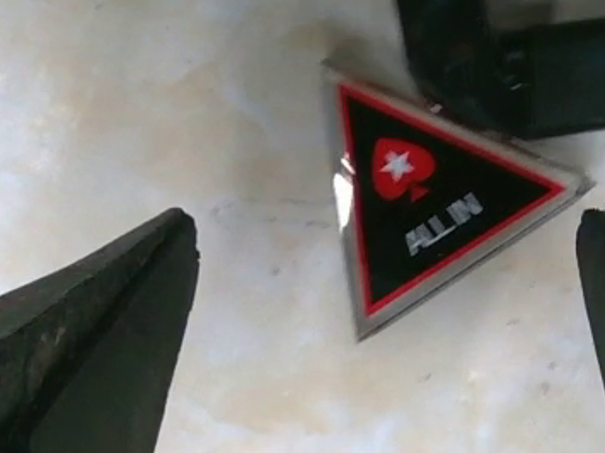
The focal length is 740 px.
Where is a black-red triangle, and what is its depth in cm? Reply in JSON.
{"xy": [428, 227], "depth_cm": 17.8}
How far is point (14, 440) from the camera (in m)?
0.08
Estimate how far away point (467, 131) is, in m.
0.17
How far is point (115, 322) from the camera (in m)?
0.10
